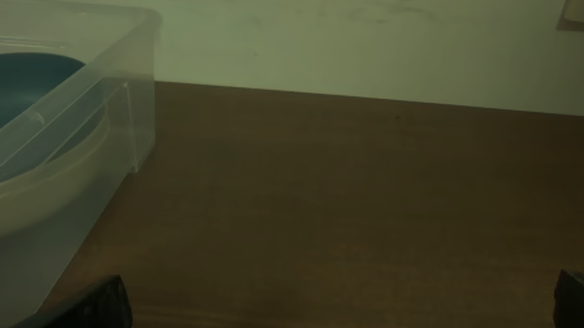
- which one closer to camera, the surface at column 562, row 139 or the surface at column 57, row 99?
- The surface at column 57, row 99
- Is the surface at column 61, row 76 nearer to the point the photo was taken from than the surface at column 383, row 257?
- No
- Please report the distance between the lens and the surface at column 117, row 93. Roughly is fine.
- 361 mm
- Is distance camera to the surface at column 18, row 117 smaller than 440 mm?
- Yes
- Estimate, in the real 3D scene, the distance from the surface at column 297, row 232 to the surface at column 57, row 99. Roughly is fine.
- 203 mm
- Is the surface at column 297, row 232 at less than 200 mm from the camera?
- No
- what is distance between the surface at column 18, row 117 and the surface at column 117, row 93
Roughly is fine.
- 134 mm
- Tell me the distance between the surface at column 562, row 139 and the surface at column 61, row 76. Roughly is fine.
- 597 mm
